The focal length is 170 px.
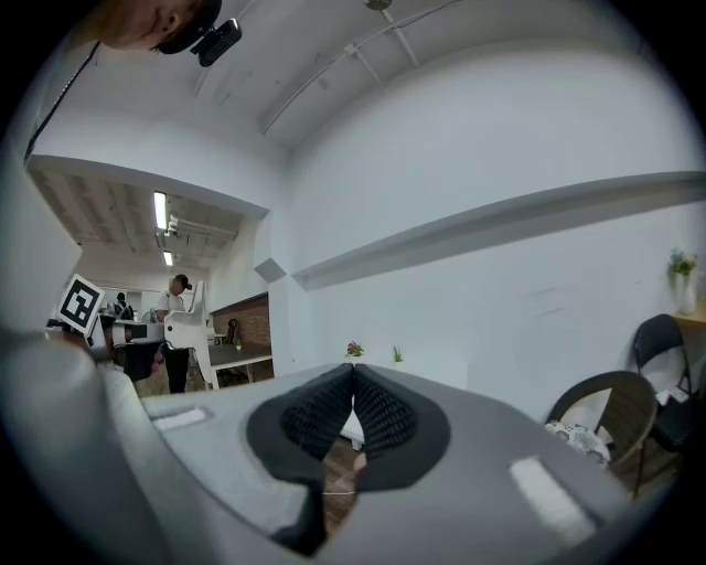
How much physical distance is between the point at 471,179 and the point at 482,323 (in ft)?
2.339

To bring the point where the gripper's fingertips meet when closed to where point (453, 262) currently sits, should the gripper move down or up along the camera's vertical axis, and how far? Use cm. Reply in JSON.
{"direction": "up", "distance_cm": 15.3}

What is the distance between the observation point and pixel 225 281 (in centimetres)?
317.1

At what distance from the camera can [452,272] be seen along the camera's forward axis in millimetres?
817

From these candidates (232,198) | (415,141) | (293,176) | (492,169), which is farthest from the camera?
(293,176)

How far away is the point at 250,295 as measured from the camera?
2092 millimetres

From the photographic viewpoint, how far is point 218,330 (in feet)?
13.401

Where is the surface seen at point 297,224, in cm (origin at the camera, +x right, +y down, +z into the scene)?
(-52.7, -51.7, 144.6)

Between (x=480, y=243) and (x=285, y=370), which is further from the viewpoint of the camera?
(x=285, y=370)

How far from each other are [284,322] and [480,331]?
143.4 centimetres

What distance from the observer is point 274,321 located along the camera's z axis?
150.3 cm

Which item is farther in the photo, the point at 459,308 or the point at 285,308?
the point at 285,308

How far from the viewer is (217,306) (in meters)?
3.644

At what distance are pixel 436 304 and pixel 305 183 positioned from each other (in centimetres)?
155.7

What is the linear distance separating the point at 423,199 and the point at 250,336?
9.545 ft

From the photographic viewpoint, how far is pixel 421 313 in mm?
894

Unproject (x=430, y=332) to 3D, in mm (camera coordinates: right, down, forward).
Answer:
(422, 289, 851)

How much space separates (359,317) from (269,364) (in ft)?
5.560

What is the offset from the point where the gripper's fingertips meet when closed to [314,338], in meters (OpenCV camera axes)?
(-0.342, 0.456, 1.296)

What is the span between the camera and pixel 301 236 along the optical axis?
1.376 m

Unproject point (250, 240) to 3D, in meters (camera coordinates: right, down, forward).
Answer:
(-1.627, -0.638, 2.333)

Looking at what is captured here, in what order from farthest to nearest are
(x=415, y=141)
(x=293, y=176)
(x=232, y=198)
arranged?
(x=293, y=176) > (x=232, y=198) > (x=415, y=141)

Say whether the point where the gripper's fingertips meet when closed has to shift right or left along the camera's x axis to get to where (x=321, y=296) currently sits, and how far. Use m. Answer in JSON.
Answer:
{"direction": "left", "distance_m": 0.274}

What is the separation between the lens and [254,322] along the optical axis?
7.537ft

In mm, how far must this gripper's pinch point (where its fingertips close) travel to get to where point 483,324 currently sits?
893

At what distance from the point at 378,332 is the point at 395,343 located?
0.129 meters

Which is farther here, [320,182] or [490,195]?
[320,182]
